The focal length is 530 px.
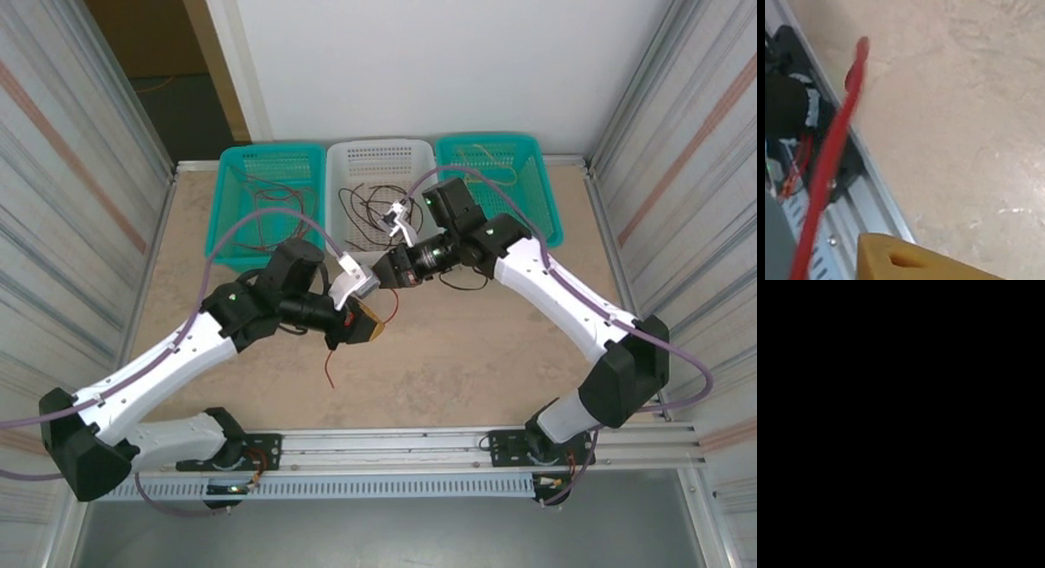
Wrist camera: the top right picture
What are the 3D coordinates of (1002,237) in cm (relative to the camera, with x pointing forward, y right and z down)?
(38.0, 6.2, 6.3)

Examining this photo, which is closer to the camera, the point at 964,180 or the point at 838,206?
the point at 964,180

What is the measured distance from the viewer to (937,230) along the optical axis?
416mm

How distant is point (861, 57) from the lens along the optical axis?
18.80 inches

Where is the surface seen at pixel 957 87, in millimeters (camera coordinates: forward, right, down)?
(410, 38, -40)

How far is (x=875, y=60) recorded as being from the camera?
470 mm

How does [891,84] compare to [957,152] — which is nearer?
[957,152]

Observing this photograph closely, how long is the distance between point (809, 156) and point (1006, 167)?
0.20 metres

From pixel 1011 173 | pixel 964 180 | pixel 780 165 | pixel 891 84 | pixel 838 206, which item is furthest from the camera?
pixel 780 165

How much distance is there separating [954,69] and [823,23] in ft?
0.57

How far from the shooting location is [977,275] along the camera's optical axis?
0.268 feet

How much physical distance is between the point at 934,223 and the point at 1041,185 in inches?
3.54

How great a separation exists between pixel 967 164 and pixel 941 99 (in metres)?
0.05

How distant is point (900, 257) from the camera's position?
8.6cm

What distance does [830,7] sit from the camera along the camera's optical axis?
0.52 m

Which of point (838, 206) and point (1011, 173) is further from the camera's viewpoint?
point (838, 206)

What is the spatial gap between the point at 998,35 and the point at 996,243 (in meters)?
0.14

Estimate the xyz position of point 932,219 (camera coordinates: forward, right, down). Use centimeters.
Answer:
(42.0, 1.8, 5.8)

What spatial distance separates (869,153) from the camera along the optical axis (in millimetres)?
469

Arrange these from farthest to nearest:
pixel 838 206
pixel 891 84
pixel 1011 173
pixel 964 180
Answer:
pixel 838 206, pixel 891 84, pixel 964 180, pixel 1011 173

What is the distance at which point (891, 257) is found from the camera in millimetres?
86

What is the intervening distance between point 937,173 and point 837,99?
5.36 inches

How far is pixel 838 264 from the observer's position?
0.49 m
